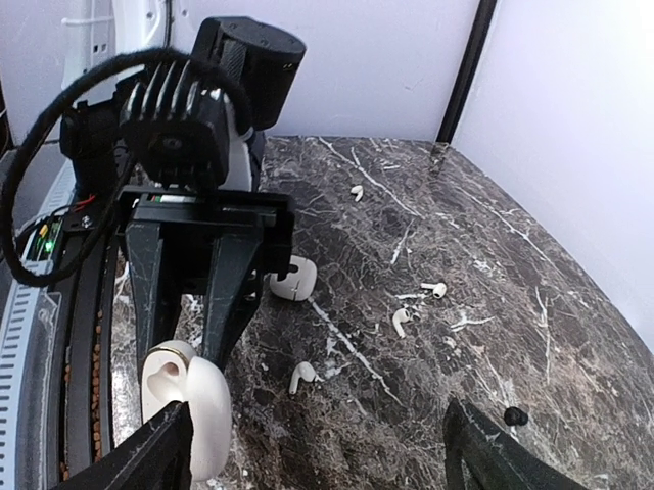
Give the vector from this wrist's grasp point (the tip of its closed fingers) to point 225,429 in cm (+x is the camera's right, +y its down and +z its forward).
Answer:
(-3.4, 1.5, 2.0)

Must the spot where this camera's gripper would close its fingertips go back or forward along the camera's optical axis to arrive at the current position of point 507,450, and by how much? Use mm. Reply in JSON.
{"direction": "back", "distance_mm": 32}

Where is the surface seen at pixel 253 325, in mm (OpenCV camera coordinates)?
(-60, 75, 323)

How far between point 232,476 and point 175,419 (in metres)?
0.178

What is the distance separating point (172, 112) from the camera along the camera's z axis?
100mm

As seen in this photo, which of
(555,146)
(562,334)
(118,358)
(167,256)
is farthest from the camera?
(555,146)

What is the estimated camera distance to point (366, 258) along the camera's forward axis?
0.424 m

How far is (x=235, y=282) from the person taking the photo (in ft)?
0.506

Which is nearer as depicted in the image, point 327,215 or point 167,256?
point 167,256

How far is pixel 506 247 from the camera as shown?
1.639ft

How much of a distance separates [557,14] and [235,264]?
76.5cm

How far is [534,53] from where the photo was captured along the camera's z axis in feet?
1.819

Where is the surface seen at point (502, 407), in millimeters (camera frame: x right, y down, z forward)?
(182, 159, 288)

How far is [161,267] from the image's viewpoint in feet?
0.501

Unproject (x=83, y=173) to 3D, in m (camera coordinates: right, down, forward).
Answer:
(-0.306, -0.096, 0.382)

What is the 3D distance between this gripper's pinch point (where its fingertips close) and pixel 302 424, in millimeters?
187

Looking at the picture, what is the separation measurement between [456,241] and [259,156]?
352mm

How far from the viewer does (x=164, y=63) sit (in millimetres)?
102

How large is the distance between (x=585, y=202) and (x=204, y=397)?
68.5 cm

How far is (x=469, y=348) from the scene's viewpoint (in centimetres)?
34.1

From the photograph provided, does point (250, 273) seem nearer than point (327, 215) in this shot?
Yes

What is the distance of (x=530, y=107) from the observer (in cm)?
59.9

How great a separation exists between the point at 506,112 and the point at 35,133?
814 mm

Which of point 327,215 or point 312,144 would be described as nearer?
point 327,215

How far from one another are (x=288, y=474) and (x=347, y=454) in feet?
0.162

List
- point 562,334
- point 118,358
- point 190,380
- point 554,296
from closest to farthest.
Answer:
point 190,380 → point 118,358 → point 562,334 → point 554,296

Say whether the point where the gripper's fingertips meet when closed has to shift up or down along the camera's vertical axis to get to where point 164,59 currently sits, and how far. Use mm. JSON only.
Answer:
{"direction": "up", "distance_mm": 117}
